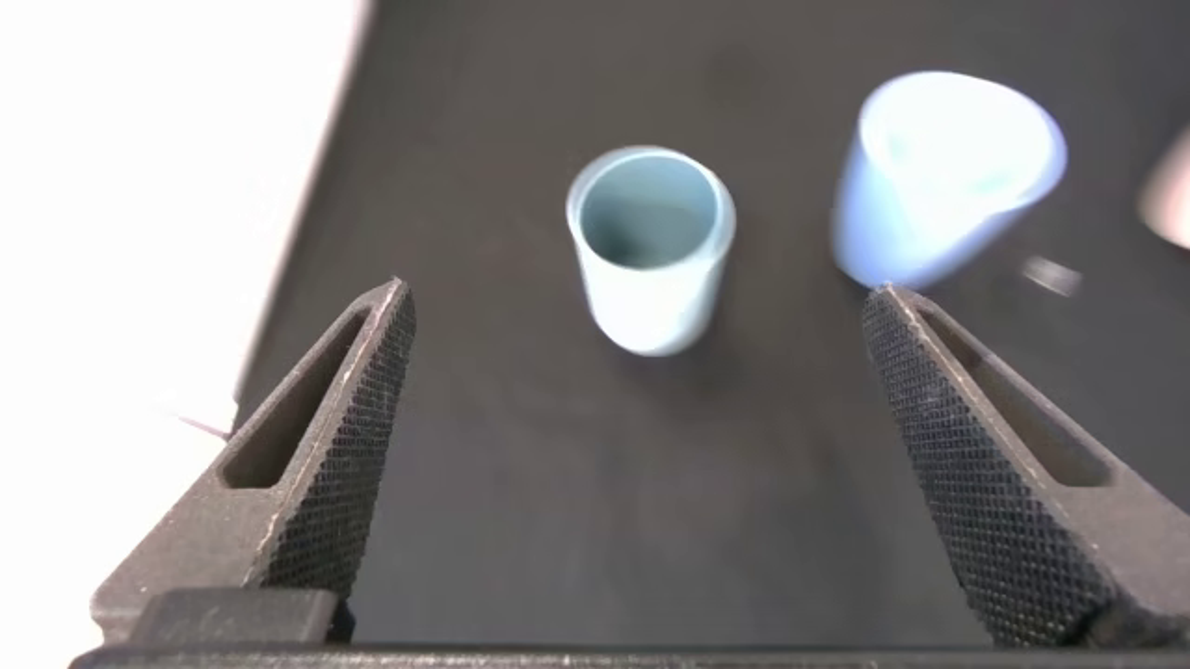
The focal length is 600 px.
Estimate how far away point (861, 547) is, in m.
0.297
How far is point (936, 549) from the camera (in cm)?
29.3
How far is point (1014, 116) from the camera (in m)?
0.274
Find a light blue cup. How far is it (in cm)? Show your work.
Pixel: (956, 158)
Endpoints: (925, 284), (976, 79)
Size in the image = √((976 − 925)² + (284 − 79)²) = 211 px
True size ≈ 10.5 cm
Distance = focal length × true size / size in the image = 600 × 10.5 / 211 = 29.9 cm
